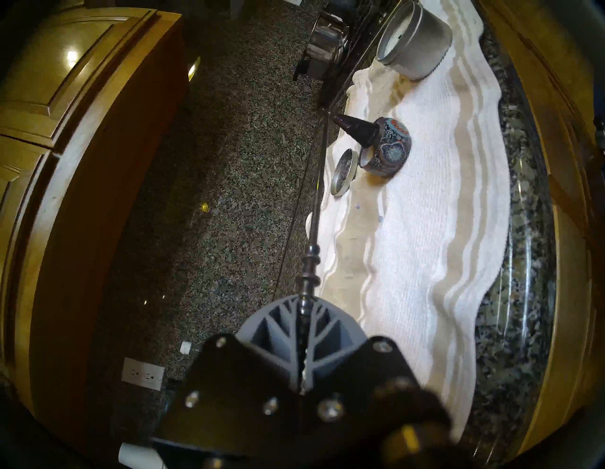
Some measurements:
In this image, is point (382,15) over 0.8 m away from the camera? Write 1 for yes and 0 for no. 0
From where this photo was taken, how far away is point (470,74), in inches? About 6.1 in
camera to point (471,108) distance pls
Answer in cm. About 15.9 cm
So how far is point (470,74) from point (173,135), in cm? About 75.3 cm
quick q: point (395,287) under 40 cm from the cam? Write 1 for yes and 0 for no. 1
